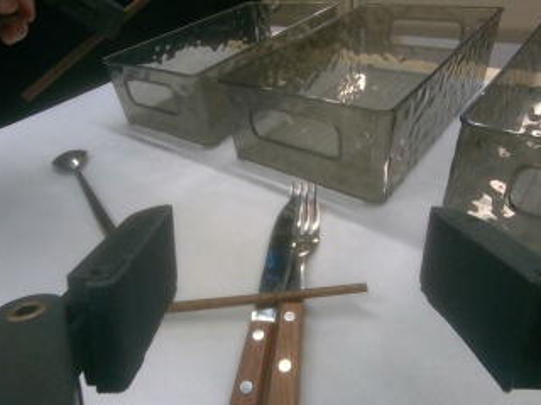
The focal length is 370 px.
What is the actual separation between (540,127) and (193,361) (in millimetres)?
349

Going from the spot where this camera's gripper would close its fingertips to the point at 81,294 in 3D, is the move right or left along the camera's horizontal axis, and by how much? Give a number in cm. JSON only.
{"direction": "left", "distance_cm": 4.1}

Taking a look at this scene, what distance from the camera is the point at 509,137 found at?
0.186m

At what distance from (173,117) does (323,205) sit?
19.2 cm

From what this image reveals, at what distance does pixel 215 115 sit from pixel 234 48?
244 mm

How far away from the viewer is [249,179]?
12.68 inches

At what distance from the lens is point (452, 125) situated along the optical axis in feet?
1.140

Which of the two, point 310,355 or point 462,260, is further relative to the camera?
point 310,355

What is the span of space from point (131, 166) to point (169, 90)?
8.5cm

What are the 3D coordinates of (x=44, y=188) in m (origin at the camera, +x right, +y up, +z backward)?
(-0.221, 0.014, -0.353)

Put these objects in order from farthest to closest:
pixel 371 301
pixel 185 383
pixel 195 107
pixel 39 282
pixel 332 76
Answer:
1. pixel 332 76
2. pixel 195 107
3. pixel 39 282
4. pixel 371 301
5. pixel 185 383

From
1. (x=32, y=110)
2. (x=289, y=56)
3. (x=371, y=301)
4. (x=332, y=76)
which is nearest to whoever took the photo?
(x=371, y=301)

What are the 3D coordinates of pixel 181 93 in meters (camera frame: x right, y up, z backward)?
(-0.084, 0.103, -0.344)

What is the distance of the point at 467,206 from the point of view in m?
0.225

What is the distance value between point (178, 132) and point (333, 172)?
19.0cm

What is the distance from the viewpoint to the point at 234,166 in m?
0.341

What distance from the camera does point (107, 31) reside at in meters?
0.272

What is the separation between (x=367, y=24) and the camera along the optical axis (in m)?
0.457

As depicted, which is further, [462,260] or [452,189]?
[452,189]

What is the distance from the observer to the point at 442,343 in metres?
0.189

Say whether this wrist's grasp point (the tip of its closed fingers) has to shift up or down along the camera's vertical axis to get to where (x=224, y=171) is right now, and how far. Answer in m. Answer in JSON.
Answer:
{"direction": "up", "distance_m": 0.037}

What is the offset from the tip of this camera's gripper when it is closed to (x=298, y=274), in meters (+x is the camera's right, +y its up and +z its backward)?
(0.010, -0.035, -0.113)

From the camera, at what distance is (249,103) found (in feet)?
0.965

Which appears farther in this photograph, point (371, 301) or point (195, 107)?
point (195, 107)

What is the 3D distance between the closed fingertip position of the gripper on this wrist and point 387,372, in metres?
0.114

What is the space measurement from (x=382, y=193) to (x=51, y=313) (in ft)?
0.783

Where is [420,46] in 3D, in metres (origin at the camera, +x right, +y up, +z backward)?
(0.178, 0.187, -0.439)
